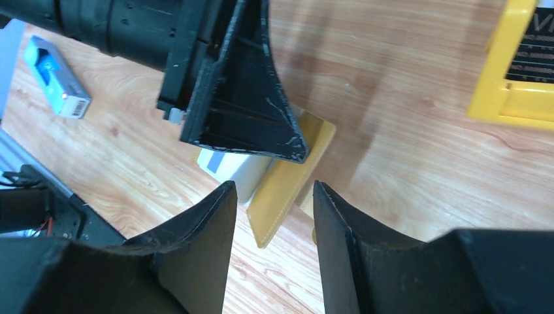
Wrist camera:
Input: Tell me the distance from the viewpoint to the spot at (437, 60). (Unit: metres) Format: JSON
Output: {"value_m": 0.206}
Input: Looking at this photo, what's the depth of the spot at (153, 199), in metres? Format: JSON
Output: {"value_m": 0.337}
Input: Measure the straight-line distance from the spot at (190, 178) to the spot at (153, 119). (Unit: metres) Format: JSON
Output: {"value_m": 0.096}
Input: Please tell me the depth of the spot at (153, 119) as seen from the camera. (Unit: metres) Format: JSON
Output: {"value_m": 0.345}
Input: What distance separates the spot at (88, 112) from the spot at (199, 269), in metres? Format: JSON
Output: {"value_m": 0.426}
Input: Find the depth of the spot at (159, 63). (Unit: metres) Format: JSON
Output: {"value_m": 0.158}
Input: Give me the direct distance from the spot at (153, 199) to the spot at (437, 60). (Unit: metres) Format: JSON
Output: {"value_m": 0.322}
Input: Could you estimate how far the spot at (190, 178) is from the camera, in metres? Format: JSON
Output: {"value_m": 0.311}
